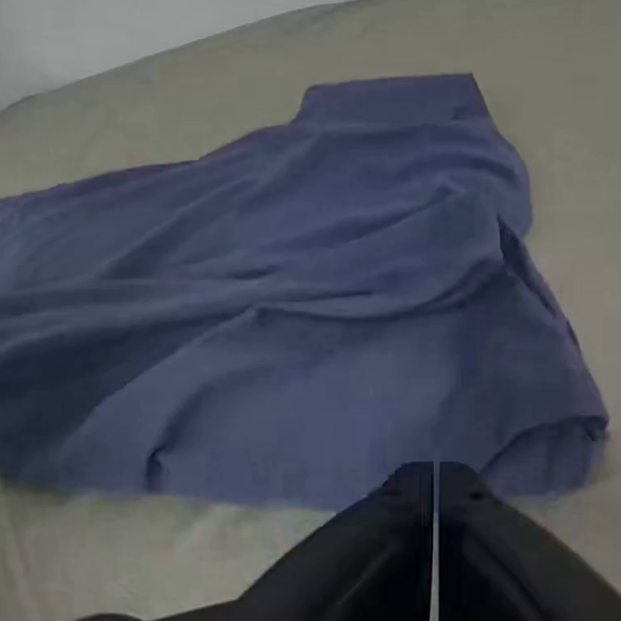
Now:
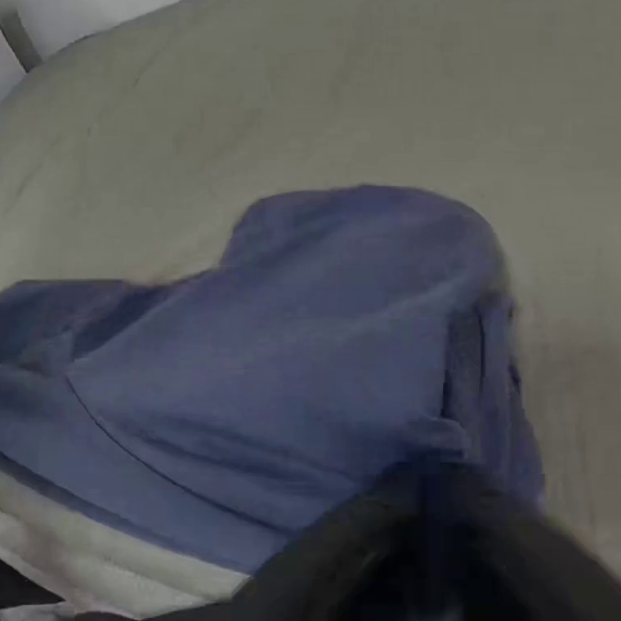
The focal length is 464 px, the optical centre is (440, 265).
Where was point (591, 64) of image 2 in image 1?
[599, 185]
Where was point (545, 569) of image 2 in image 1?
on the gripper
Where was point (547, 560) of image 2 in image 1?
on the gripper
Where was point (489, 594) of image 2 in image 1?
on the gripper
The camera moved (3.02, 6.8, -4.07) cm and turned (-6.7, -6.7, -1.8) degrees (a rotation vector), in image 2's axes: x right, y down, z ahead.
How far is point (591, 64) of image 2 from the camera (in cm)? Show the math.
In image 1: (599, 185)
Lens distortion: too large to triangulate
Estimated depth ≈ 32.4 cm
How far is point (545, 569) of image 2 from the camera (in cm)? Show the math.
In image 1: it moves with the camera, so can't triangulate
Estimated depth ≈ 6.4 cm
